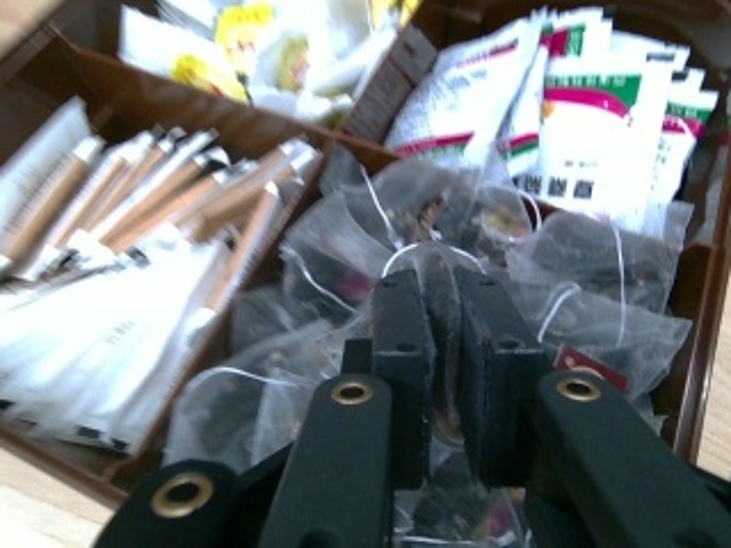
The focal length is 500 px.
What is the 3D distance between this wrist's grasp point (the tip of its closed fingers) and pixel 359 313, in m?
0.040

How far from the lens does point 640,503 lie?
0.048m

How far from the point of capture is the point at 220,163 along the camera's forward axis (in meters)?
0.191

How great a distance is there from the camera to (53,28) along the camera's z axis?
19.8cm

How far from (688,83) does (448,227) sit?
0.123m

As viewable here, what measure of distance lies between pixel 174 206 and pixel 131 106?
0.065 m

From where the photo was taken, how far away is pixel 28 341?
0.150 meters

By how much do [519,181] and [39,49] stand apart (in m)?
0.189

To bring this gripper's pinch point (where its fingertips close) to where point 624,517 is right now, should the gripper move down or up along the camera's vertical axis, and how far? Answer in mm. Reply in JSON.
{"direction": "down", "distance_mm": 17}

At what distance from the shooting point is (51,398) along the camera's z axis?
0.466ft

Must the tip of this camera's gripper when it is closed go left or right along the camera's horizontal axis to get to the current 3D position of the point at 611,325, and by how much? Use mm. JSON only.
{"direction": "right", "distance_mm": 55}

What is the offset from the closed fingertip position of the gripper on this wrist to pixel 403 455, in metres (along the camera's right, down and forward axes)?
(-0.009, 0.022, -0.035)

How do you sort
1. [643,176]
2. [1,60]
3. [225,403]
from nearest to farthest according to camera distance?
[225,403] < [643,176] < [1,60]

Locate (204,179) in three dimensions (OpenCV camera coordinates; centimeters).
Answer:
(-5.9, -3.5, 18.8)

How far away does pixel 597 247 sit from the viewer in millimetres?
145

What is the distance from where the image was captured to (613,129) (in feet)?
0.577

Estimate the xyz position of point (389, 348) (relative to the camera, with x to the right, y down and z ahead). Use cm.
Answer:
(0.4, 1.1, 7.7)

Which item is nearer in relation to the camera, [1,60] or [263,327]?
[263,327]

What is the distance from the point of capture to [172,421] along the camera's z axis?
0.443 ft

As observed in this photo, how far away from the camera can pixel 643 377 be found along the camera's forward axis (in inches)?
5.21

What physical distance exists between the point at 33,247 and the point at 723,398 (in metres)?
0.259

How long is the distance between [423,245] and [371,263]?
17mm

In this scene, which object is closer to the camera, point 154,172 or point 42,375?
point 42,375

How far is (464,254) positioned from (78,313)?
118 mm

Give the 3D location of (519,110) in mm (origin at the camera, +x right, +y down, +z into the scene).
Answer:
(56, -60, 178)

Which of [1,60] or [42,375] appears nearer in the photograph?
[42,375]

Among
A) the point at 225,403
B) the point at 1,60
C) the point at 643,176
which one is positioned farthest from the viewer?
the point at 1,60
